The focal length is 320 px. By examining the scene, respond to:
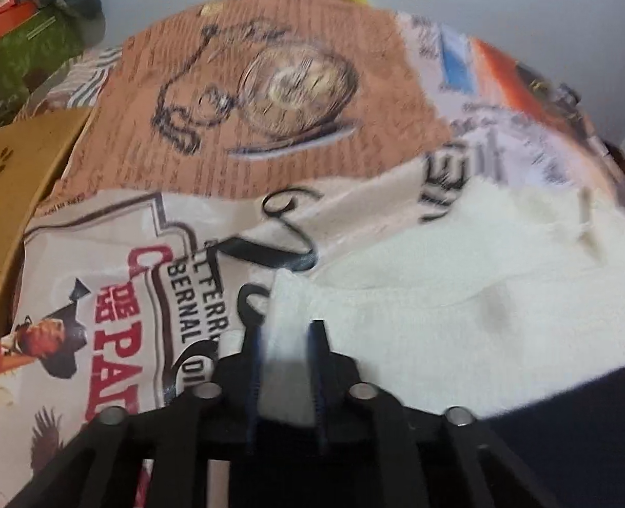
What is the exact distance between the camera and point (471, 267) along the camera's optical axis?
0.521ft

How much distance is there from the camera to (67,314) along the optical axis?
16.7 centimetres

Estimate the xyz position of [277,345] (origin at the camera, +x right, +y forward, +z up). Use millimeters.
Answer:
(-14, 126, -38)

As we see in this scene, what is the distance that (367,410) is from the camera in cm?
7.5

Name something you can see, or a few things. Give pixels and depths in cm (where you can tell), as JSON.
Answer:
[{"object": "dark navy band", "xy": [593, 414]}, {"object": "printed sheet", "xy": [265, 91], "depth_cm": 31.1}, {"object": "small knitted sweater", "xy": [465, 301], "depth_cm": 14.7}]

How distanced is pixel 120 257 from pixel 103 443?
7.66 inches

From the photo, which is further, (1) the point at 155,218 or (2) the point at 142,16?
(2) the point at 142,16

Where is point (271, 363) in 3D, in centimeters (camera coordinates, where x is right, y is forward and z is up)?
(-1.6, 12.1, -4.4)

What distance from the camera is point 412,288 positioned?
0.510 feet

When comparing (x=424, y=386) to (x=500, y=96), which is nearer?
(x=424, y=386)

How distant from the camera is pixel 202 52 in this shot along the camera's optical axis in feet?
1.035

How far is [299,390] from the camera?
118 mm

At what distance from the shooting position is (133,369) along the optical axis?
0.513 feet

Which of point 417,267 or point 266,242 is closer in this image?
point 417,267

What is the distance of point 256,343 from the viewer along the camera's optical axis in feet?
0.351

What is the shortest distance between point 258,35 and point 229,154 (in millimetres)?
179

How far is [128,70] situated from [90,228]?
0.835 feet

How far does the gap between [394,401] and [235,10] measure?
0.481m
